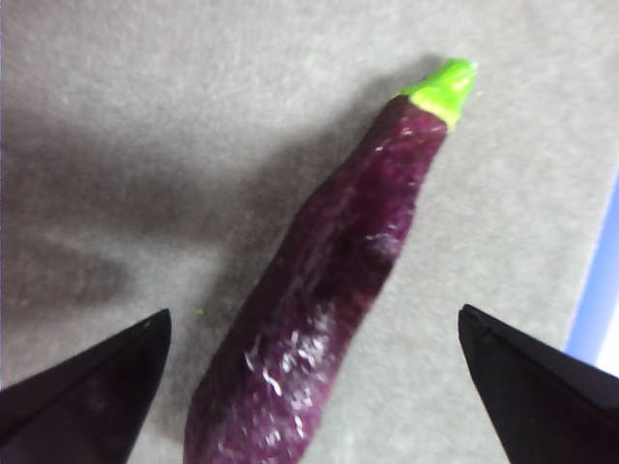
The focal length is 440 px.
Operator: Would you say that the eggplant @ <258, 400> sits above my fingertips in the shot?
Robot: no
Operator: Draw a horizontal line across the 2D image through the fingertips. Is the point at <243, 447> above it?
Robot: no
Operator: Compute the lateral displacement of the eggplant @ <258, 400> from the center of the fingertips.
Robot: left by 1.7 cm
